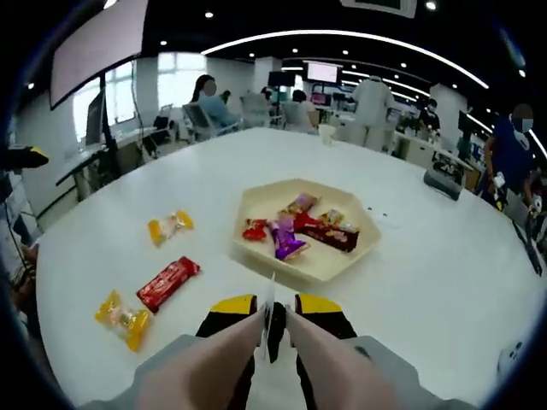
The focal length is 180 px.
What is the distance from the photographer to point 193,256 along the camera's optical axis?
21.5cm

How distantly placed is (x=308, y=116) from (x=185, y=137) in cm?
348.0

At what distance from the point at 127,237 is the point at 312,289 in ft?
0.974

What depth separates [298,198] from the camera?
0.303 m

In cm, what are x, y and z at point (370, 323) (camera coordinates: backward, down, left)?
(-14.8, 12.0, -10.1)

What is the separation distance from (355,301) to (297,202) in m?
0.178

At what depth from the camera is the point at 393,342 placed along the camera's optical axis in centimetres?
12.2

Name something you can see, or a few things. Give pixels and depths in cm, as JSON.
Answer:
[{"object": "dark red bar", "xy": [330, 236], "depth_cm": 23.5}, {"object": "beige hexagonal tray", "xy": [256, 198], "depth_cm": 30.3}]

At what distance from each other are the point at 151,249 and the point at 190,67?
5736mm

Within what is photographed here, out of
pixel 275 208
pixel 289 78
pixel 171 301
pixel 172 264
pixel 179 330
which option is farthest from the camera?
pixel 289 78

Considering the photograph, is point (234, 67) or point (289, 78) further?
point (234, 67)

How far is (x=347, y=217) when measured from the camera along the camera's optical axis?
286 millimetres

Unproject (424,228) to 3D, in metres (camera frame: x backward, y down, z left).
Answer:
(-0.280, 0.035, -0.303)

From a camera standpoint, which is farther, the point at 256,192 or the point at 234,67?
the point at 234,67

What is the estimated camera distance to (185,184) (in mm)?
381

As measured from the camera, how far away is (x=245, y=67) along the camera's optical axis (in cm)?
484.9

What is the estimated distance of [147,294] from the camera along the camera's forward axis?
14.6cm

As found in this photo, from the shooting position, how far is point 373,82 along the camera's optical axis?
1.406 metres
